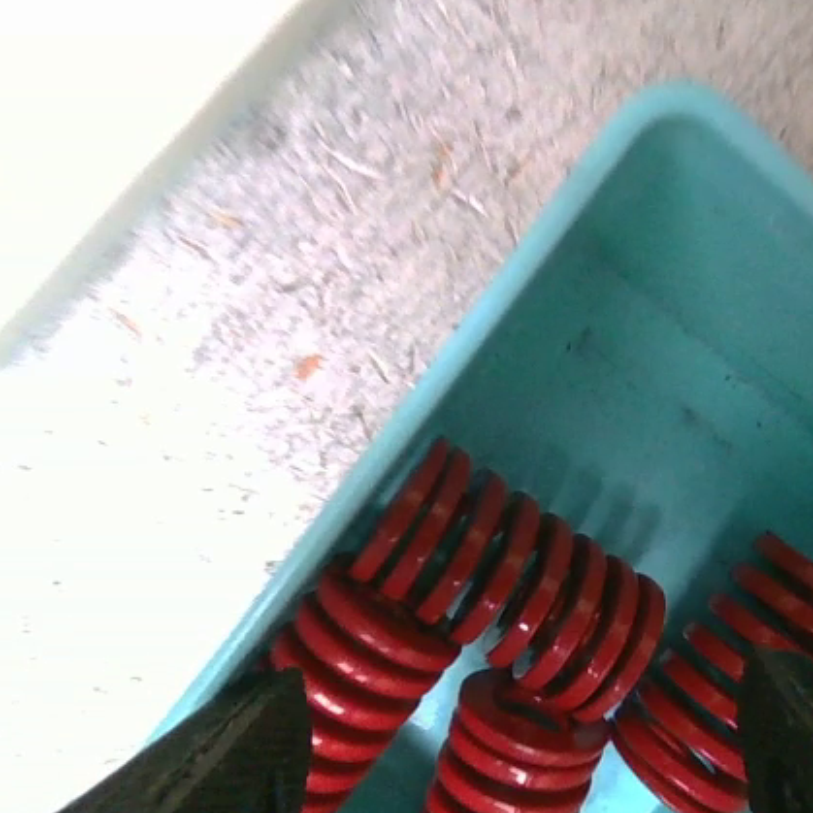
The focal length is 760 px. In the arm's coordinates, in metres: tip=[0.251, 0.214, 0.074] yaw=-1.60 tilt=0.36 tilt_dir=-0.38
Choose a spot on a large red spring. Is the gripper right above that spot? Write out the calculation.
Large red spring: at (515, 767)
Spot straight below the gripper: (489, 612)
Offset right in the image ≈ 0.004 m
Offset up in the image ≈ -0.028 m
Image right, in the arm's axes = (cos(yaw), sin(yaw)) = (cos(-1.60), sin(-1.60)) = (-0.029, -1.000)
Image up, in the arm's axes = (-sin(yaw), cos(yaw)) = (1.000, -0.029)
Move = offset right × image right + offset up × image up = 0.004 × (-0.029, -1.000) + (-0.028) × (1.000, -0.029) = (-0.028, -0.003) m
Target = tip + move = (0.251, 0.214) + (-0.028, -0.003) = (0.223, 0.211) m
Distance to move = √((-0.028)² + (-0.003)²) = 0.028 m
Lined up (within 0.02 m)? 0.028 ≥ 0.02, so no
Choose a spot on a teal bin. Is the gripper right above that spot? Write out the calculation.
Teal bin: at (699, 361)
Spot straight below the gripper: (489, 612)
Offset right in the image ≈ 0.046 m
Offset up in the image ≈ 0.039 m
Image right, in the arm's axes = (cos(yaw), sin(yaw)) = (cos(-1.60), sin(-1.60)) = (-0.029, -1.000)
Image up, in the arm's axes = (-sin(yaw), cos(yaw)) = (1.000, -0.029)
Move = offset right × image right + offset up × image up = 0.046 × (-0.029, -1.000) + 0.039 × (1.000, -0.029) = (0.038, -0.047) m
Target = tip + move = (0.251, 0.214) + (0.038, -0.047) = (0.289, 0.167) m
Distance to move = √(0.038² + (-0.047)²) = 0.060 m
Lined up (within 0.02 m)? 0.060 ≥ 0.02, so no
